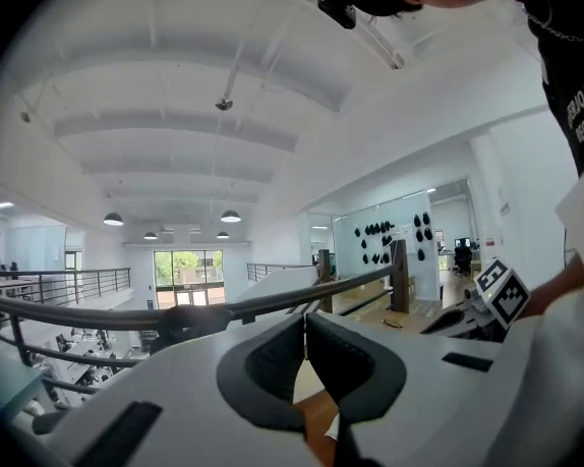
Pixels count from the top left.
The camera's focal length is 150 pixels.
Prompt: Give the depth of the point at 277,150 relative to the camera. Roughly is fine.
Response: The point at 277,150 is at a depth of 346 centimeters.

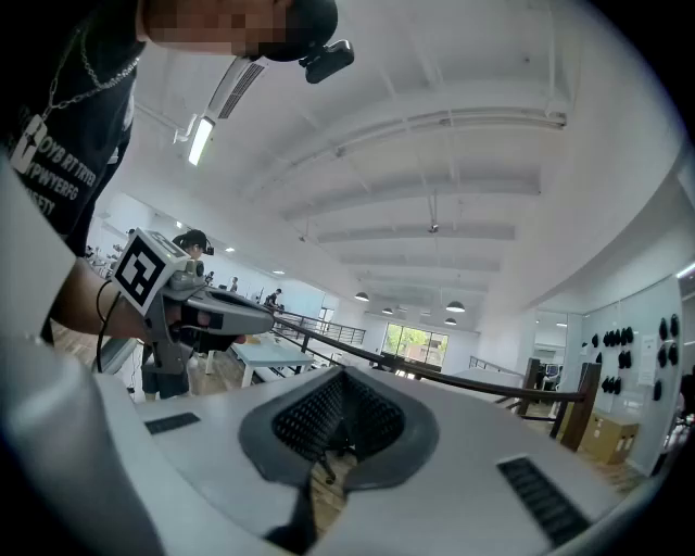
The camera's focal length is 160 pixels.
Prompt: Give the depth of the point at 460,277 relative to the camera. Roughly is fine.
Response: The point at 460,277 is at a depth of 491 centimeters.

